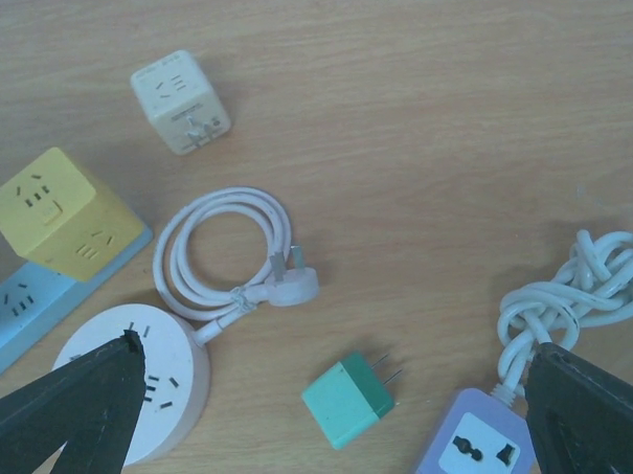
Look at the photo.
### To keep the green two-pin plug from colliding with the round pink power strip, which sideways direction in the image should it not be moved, right or left? Return JSON.
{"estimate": "left"}

### If this camera image were flipped horizontally twice, which side of the round pink power strip would the green two-pin plug be on: left or right? Return JSON.
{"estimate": "right"}

